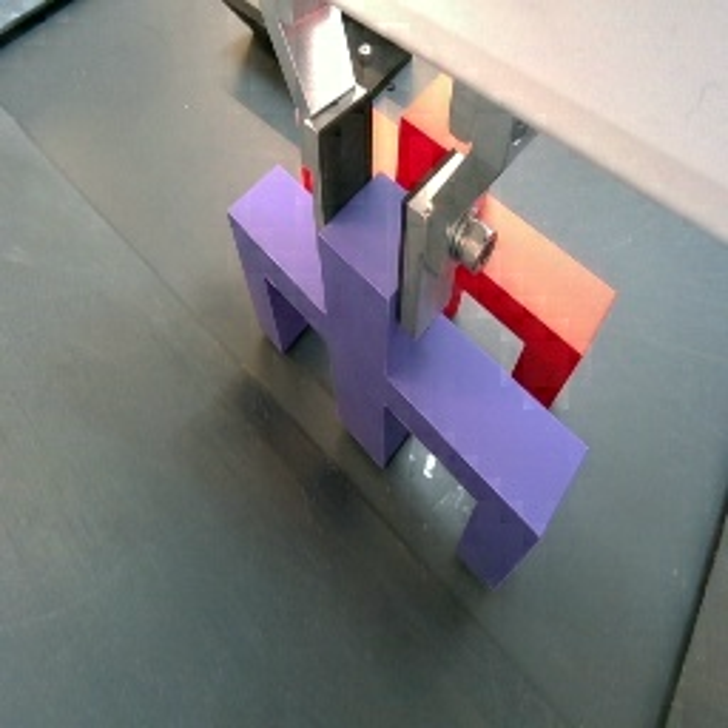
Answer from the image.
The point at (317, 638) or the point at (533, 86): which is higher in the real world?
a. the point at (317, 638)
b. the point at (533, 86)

b

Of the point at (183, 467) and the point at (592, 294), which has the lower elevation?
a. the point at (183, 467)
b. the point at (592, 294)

a

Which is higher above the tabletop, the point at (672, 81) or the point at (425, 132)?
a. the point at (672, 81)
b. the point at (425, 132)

a

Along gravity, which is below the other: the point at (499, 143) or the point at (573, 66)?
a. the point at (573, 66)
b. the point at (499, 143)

b

